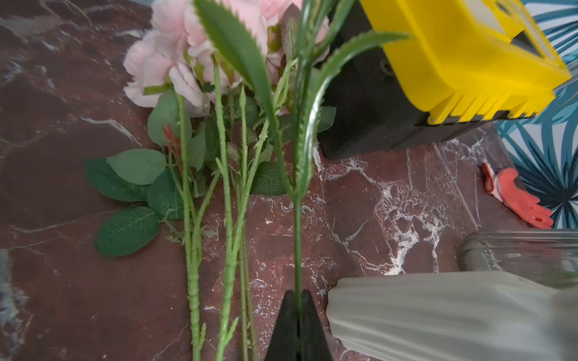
The depth of point (x=426, y=282) is 14.4cm.
Point (x=42, y=72) and point (x=159, y=314) sit about 20.6cm from each other.
From where the picture was taken, point (x=42, y=72) is about 18.6cm away.
Point (x=79, y=169) is at a depth of 17.5cm.
A straight line from point (x=282, y=251) to point (x=193, y=165) would be 11.3cm long.
In camera coordinates, point (x=213, y=315) has a depth of 18.1cm.
From where the picture was taken, point (x=193, y=165) is about 19.5cm away.
By my estimate, point (x=159, y=314) is 16.8cm from the camera.
